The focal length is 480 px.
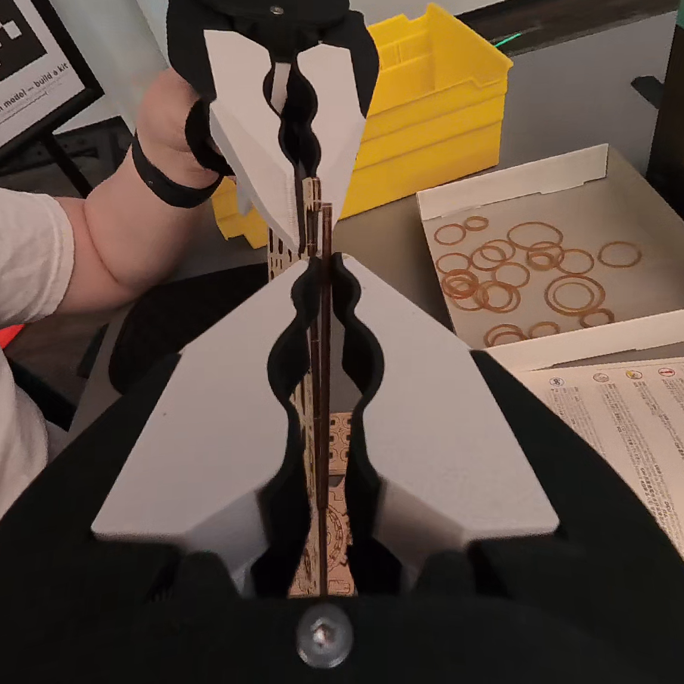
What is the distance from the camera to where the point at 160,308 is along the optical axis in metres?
0.44

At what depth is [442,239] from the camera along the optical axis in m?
0.43

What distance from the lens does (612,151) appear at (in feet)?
1.31

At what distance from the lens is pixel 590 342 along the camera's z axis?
1.019 feet

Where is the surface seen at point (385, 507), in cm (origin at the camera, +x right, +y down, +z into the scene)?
(0.6, 2.3, 7.2)

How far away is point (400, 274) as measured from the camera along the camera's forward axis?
0.42 metres

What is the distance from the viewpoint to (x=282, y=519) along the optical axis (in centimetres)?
7.6

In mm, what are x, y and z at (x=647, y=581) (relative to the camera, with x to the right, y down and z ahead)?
(37, 29, 62)

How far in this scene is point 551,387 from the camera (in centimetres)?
31.6

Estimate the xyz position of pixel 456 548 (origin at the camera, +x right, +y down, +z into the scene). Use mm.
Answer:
(15, 26, 66)

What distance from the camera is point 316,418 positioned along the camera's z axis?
6.36 inches

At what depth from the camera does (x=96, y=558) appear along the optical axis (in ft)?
0.21
